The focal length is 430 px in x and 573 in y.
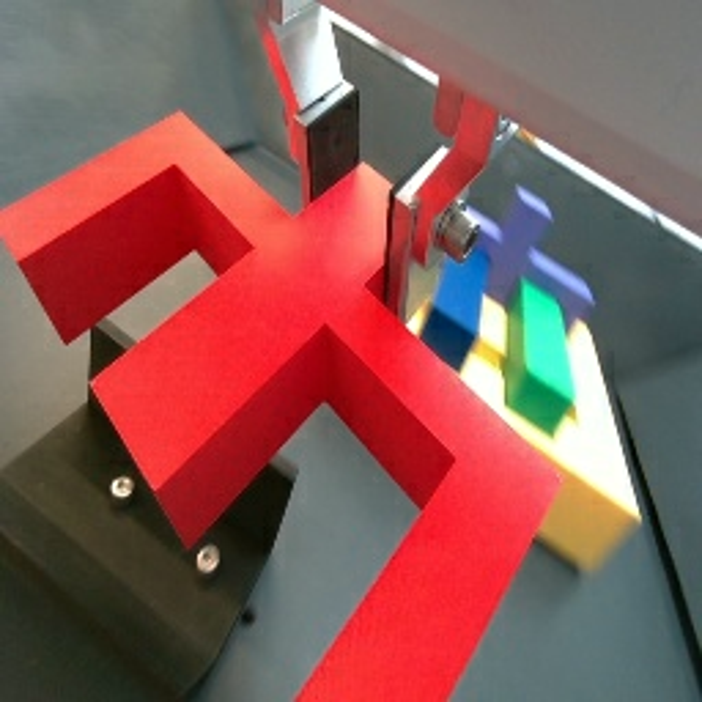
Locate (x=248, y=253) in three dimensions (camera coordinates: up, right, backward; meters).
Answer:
(0.022, -0.028, -0.127)

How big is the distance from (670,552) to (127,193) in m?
0.430

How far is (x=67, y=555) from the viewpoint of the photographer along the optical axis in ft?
0.567

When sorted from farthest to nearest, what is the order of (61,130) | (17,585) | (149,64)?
(149,64), (61,130), (17,585)

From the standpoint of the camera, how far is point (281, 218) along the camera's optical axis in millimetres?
135

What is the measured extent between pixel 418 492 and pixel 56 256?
120mm

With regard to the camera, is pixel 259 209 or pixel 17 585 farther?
pixel 17 585

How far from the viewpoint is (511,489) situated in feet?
0.317

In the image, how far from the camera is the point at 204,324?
0.113 metres

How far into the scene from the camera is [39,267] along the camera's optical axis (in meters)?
0.126

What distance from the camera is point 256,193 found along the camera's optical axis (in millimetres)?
139

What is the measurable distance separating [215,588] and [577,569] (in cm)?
25.7

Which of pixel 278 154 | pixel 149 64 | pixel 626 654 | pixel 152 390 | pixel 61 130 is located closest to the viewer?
pixel 152 390

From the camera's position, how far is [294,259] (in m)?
0.127

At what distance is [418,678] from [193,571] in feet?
0.500

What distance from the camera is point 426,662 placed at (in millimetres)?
80

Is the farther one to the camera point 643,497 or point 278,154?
point 278,154

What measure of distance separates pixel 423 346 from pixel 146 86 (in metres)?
0.448

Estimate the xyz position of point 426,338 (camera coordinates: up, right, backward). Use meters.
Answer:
(0.006, 0.059, -0.305)

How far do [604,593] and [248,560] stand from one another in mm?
255

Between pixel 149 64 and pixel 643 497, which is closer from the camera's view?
pixel 643 497

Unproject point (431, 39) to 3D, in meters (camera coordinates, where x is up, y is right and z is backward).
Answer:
(0.039, 0.015, -0.071)

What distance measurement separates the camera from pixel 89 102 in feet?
1.246
